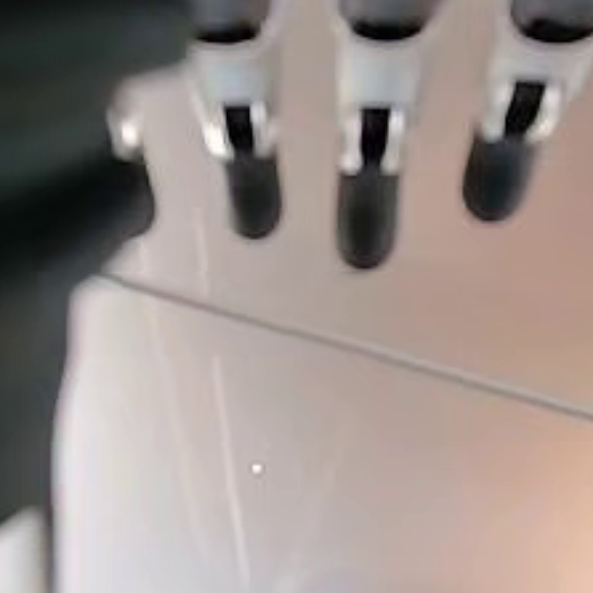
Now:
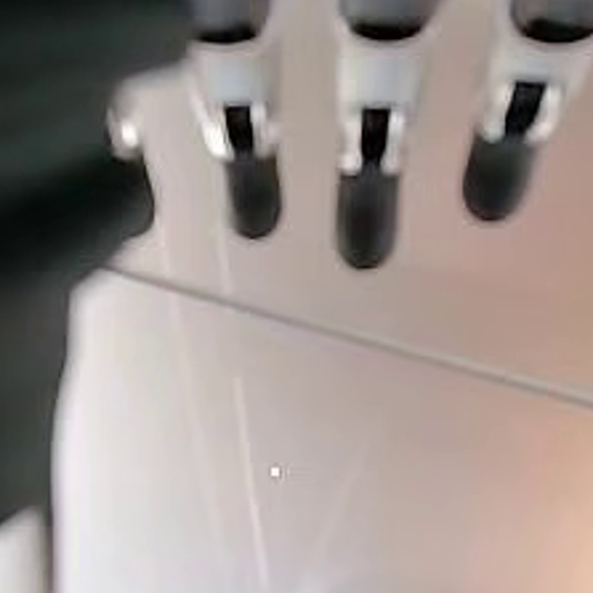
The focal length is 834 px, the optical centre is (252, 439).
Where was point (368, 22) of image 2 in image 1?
on the gripper
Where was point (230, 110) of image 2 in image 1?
on the gripper
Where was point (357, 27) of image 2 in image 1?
on the gripper
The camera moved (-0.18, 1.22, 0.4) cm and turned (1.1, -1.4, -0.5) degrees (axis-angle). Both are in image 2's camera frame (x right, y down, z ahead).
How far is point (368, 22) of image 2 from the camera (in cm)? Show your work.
Match in image 1: it moves with the camera, so can't triangulate
Estimated depth ≈ 13.8 cm
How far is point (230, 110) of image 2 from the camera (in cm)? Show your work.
Match in image 1: it moves with the camera, so can't triangulate
Estimated depth ≈ 16.6 cm
